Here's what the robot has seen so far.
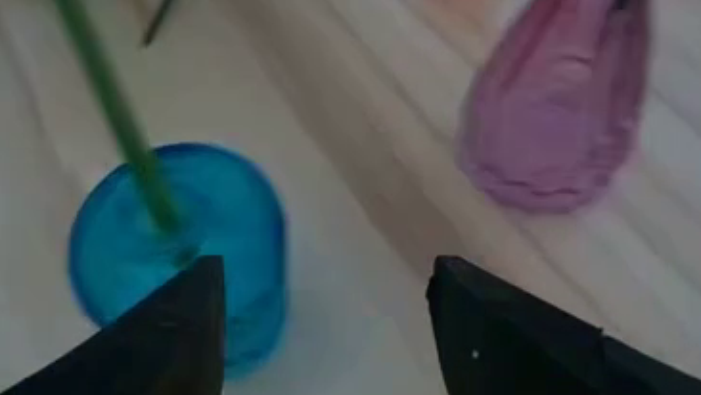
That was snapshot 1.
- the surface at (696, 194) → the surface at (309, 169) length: 6 inches
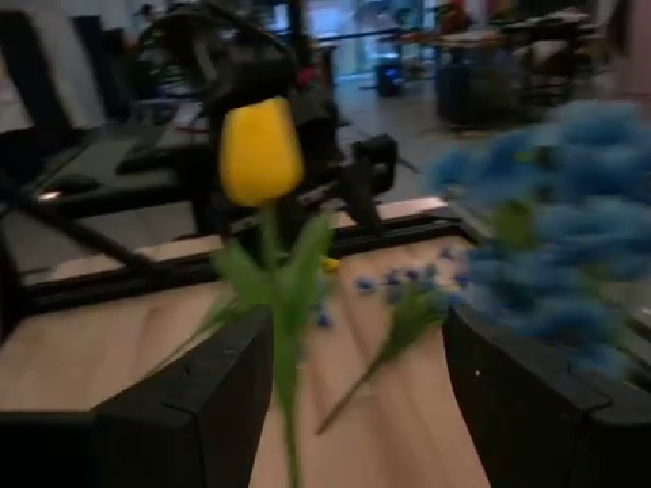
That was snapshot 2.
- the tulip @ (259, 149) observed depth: 9 inches
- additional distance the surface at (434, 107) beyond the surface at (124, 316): 171 inches
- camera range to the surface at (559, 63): 161 inches
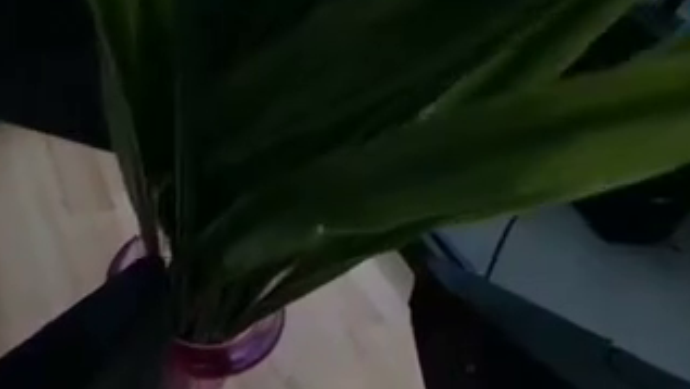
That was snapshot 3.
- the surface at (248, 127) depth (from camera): 4 inches
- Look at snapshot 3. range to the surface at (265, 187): 4 inches
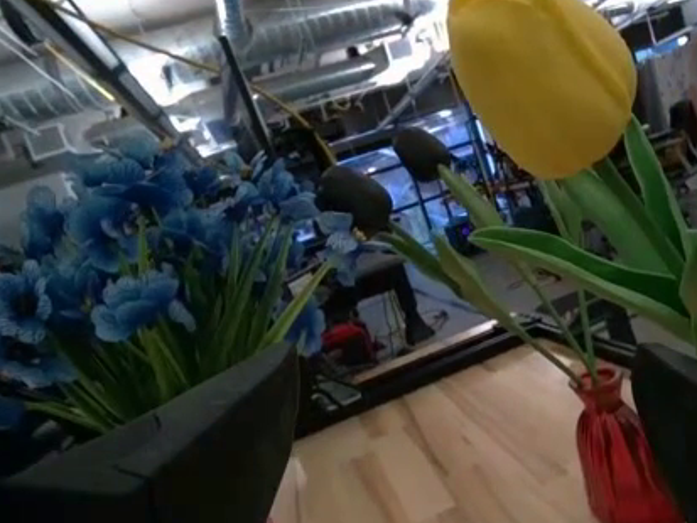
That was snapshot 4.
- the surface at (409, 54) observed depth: 198 inches
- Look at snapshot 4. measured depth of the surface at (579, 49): 4 inches
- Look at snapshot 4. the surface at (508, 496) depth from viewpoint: 17 inches
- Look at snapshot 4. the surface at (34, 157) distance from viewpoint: 197 inches
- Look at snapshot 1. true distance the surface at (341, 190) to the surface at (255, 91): 3 inches
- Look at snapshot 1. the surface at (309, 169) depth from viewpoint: 11 inches
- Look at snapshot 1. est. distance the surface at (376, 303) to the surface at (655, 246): 4 inches
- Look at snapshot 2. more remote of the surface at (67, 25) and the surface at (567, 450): the surface at (67, 25)
